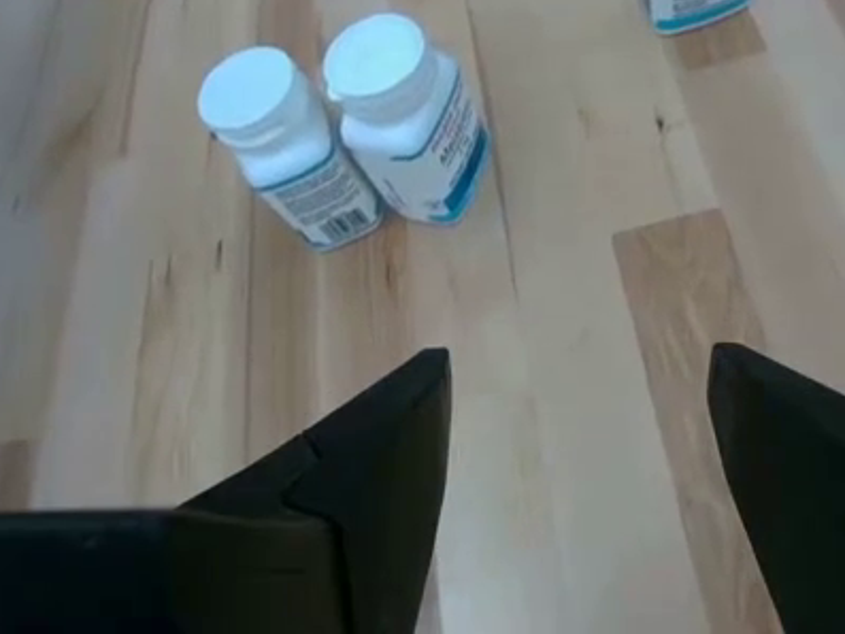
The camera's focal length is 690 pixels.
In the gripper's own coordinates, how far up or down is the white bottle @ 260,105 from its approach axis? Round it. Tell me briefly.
Jog 2 cm up.
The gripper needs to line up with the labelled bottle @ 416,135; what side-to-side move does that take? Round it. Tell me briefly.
Roughly 5 cm to the left.
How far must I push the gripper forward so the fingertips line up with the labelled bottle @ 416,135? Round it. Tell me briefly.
About 16 cm.
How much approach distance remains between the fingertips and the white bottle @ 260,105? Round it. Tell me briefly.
Around 15 cm forward.
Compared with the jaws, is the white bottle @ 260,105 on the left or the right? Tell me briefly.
For the white bottle @ 260,105, it's left.
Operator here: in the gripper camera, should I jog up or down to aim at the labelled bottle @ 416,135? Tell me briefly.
Up in the wrist-cam view.
